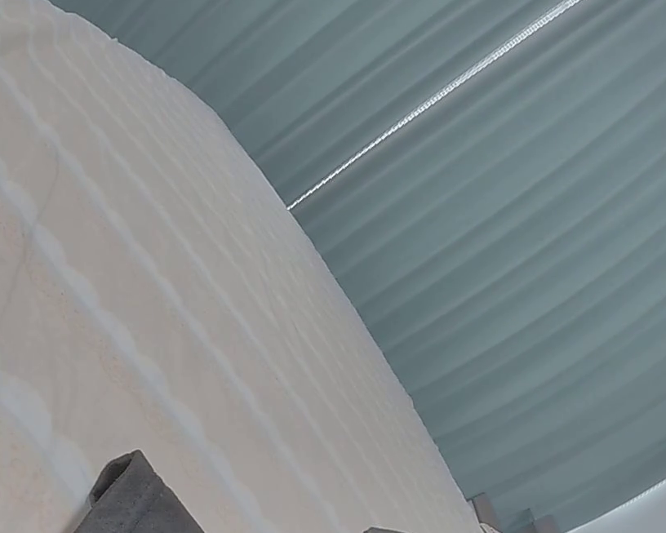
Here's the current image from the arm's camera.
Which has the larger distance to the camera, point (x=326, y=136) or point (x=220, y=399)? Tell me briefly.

Comparing how far point (x=326, y=136) and point (x=220, y=399) are from the camera, the farther is point (x=326, y=136).

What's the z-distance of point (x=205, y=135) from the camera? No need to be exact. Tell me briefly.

The distance from the camera to point (x=205, y=135) is 0.7 m.

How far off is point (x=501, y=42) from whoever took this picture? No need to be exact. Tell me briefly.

Along the camera's viewing axis, point (x=501, y=42) is 1.4 m out.

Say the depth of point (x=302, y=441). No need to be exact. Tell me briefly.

Point (x=302, y=441) sits 0.3 m from the camera.

